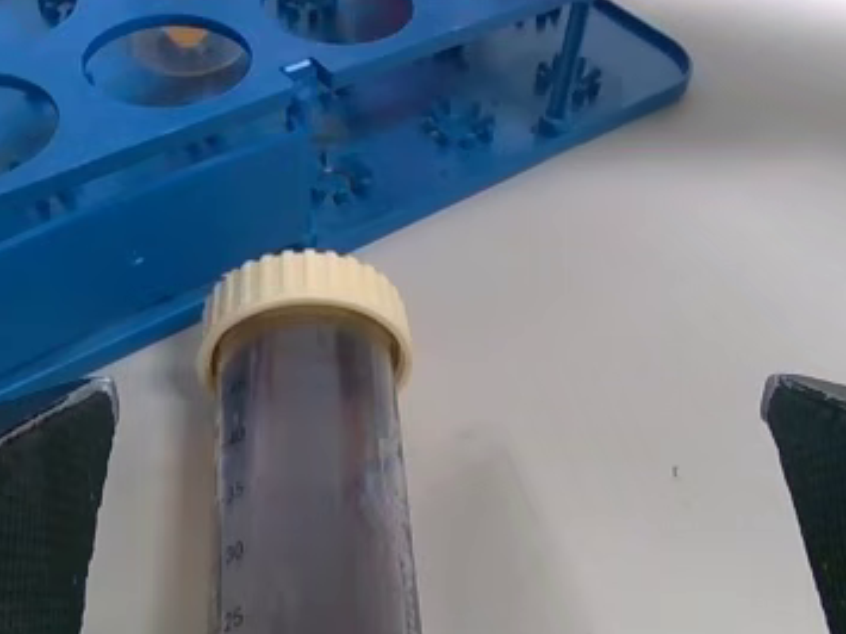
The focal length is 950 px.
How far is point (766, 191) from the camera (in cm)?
21.2
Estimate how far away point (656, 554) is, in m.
0.15
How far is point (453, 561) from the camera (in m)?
0.15
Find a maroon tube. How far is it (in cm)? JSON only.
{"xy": [320, 585], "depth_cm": 11.8}
